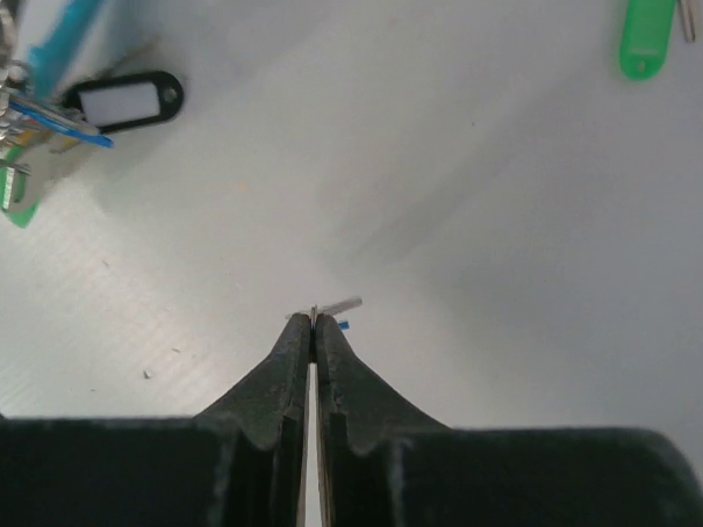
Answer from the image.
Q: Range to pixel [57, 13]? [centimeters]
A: ~20 centimeters
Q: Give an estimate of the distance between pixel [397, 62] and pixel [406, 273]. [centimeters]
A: ~9 centimeters
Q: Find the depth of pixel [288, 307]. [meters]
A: ~0.23 meters
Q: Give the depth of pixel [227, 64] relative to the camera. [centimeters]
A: ~21 centimeters
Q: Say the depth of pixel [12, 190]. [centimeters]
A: ~21 centimeters
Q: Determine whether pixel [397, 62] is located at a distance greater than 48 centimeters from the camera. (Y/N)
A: N
